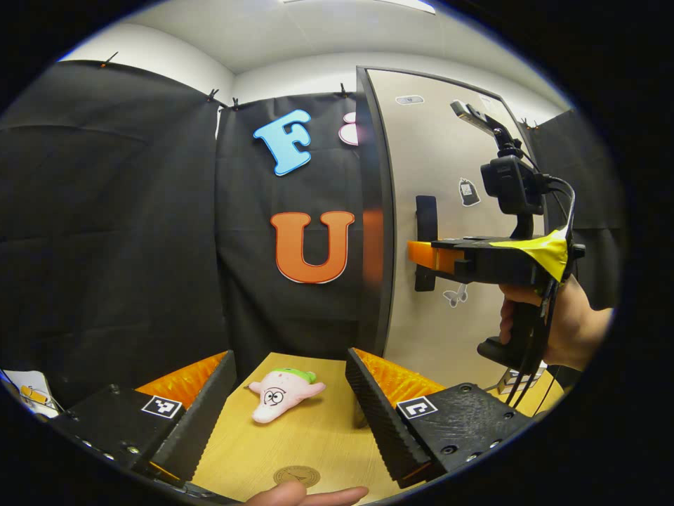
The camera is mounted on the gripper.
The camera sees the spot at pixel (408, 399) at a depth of 0.077 m.
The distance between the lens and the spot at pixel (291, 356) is 0.757 m.
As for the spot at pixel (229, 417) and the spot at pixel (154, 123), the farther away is the spot at pixel (154, 123).
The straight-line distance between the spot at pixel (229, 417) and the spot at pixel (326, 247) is 0.685 m.
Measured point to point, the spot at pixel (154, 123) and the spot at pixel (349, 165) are 0.752 m apart.
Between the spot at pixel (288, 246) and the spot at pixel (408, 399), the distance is 0.758 m.
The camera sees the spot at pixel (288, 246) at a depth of 0.799 m.
